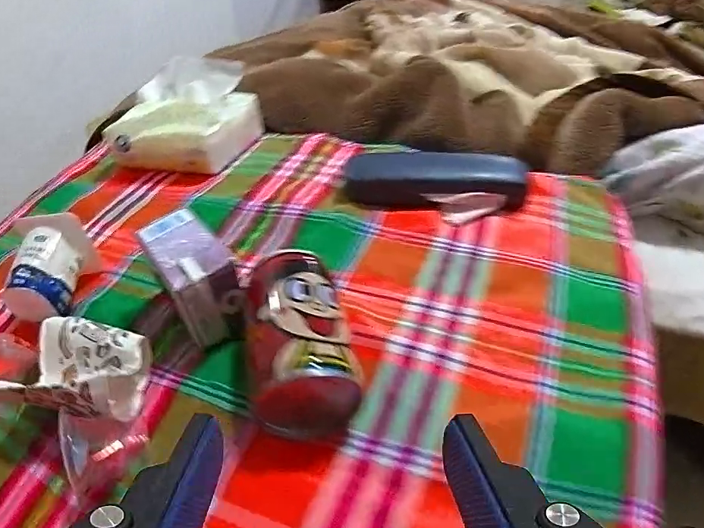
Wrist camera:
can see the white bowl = No
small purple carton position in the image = (x=196, y=284)
